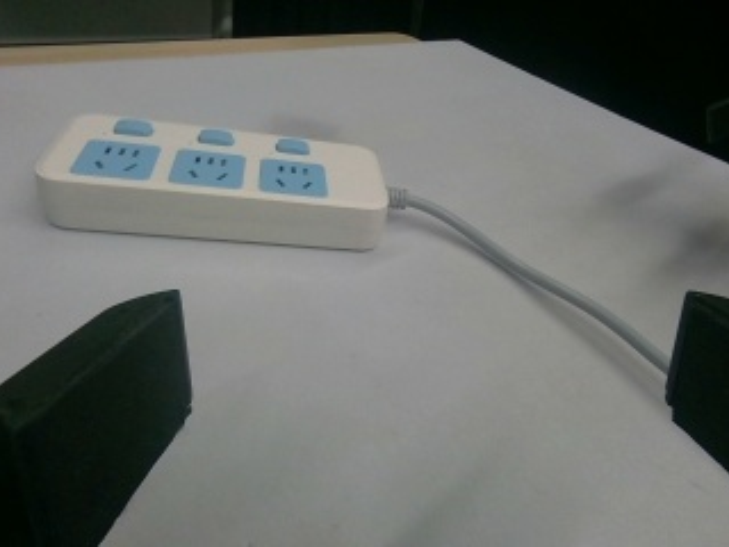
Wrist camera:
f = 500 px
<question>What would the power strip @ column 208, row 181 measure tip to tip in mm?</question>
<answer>164 mm.</answer>
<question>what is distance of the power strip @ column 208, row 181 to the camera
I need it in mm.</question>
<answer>237 mm.</answer>
